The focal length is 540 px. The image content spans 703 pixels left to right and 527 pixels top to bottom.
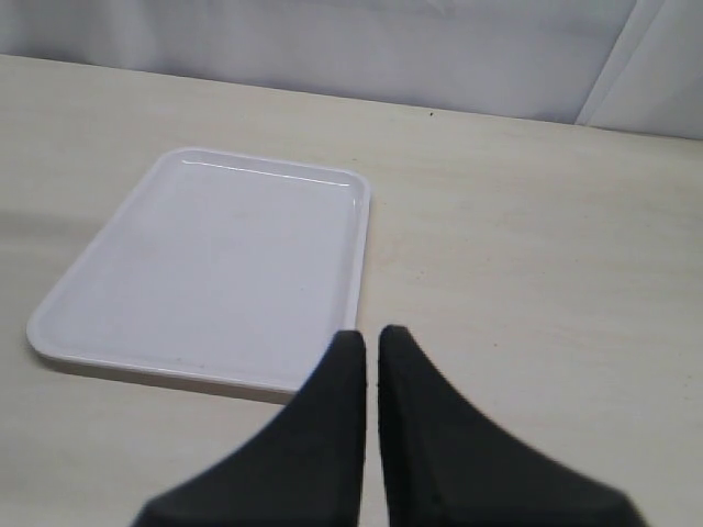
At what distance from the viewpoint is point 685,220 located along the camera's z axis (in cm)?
53.9

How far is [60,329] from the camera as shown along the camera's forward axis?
1.115ft

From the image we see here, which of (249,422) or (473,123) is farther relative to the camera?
(473,123)

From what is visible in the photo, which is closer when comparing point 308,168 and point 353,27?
point 308,168

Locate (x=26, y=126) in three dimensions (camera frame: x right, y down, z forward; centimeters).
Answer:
(-32.0, -11.3, 54.1)

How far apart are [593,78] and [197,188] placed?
1.565 feet

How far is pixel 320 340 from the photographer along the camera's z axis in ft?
1.180

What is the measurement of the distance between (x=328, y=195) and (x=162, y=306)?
196 millimetres

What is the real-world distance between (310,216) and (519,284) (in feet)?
0.601

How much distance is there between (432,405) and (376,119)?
59.7 cm

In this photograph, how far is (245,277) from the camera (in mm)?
400

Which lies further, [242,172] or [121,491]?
[242,172]

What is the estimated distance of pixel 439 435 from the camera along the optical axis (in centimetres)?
7.2

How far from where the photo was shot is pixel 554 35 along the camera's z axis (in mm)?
618

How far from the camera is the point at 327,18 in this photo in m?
0.640

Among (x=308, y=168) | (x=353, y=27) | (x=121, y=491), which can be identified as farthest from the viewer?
(x=353, y=27)

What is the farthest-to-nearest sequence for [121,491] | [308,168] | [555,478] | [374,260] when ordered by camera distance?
[308,168], [374,260], [121,491], [555,478]

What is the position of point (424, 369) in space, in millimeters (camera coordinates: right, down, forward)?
(13, 22, 94)

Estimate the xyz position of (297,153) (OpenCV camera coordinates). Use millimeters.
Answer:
(-55, -91, 564)

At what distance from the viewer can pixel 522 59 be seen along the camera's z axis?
64.1cm

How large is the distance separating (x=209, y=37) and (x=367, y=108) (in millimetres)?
213

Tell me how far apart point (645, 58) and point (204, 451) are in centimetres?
61.1

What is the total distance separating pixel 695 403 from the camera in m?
0.357
